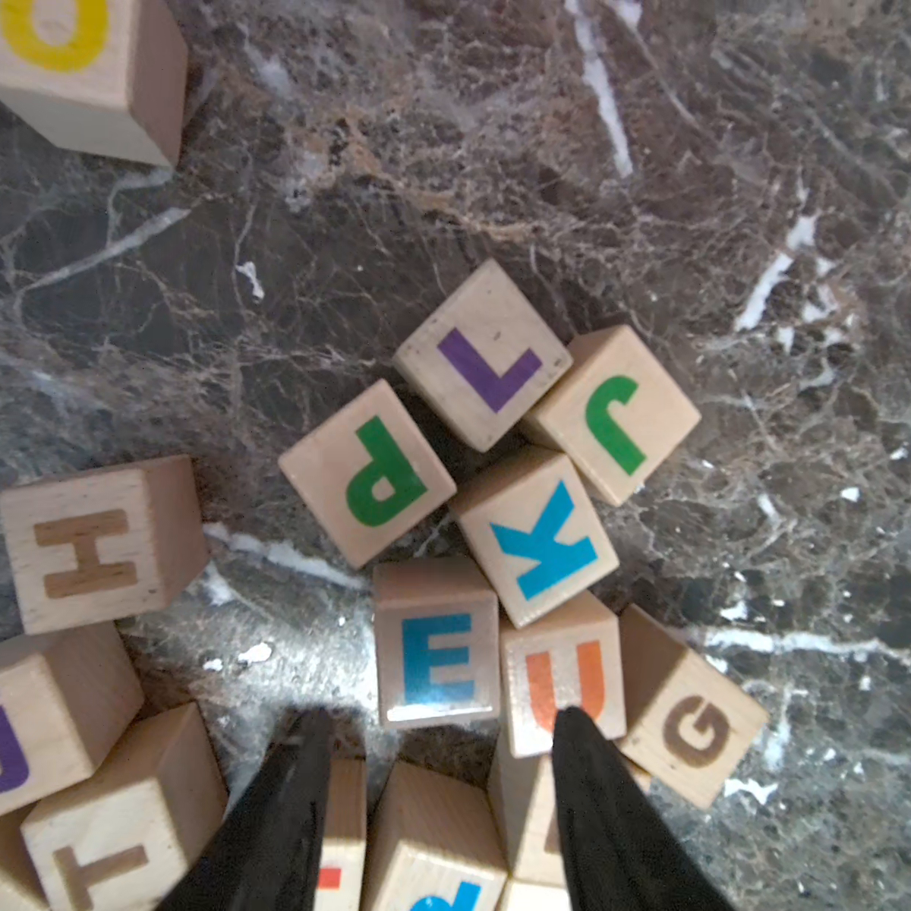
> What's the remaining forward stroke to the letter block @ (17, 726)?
9mm
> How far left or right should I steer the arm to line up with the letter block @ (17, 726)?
left: 89mm
